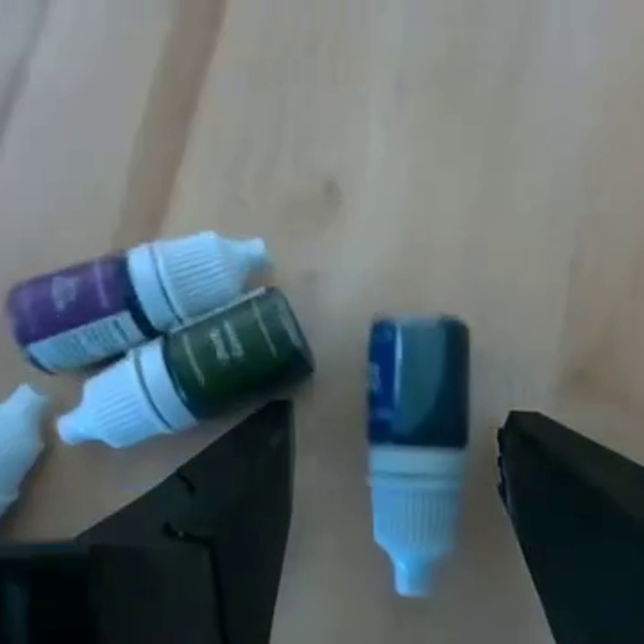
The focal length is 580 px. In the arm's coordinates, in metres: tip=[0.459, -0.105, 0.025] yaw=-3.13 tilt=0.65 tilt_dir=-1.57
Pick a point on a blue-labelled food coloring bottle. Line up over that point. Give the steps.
Blue-labelled food coloring bottle: pixel (412, 421)
Spot straight below the gripper: (403, 429)
Offset right in the image ~ 0.001 m
Offset up in the image ~ 0.000 m
Image right, in the arm's axes = (cos(yaw), sin(yaw)) = (cos(-3.13), sin(-3.13)) = (-1.000, -0.012)
Image up, in the arm's axes = (-sin(yaw), cos(yaw)) = (0.012, -1.000)
Move = offset right * image right + offset up * image up = 0.001 * (-1.000, -0.012) + 0.000 * (0.012, -1.000) = (-0.001, 0.000) m
Target = tip + move = (0.459, -0.105) + (-0.001, 0.000) = (0.458, -0.105) m
Distance to move = sqrt((-0.001)**2 + 0.000**2) = 0.001 m
Lined up already (within 0.02 m)? 0.001 < 0.02, so yes
